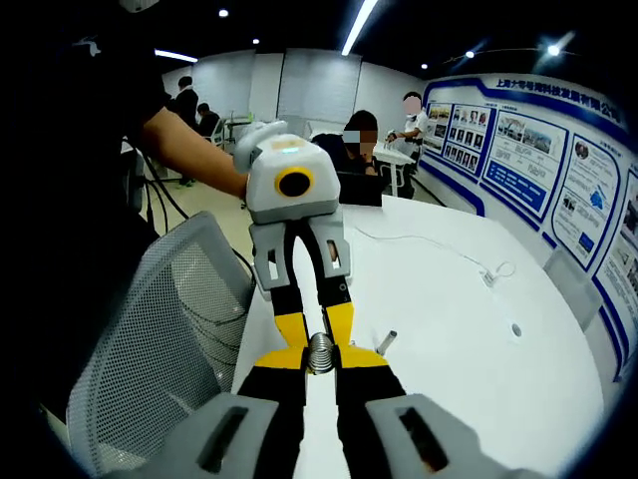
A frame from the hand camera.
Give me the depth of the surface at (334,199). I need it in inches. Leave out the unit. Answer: 6.7
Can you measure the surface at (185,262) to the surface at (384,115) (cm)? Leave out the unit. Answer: 484.4
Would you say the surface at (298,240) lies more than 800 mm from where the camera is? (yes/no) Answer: no
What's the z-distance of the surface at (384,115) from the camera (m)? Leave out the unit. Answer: 3.802
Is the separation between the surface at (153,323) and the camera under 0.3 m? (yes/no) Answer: yes
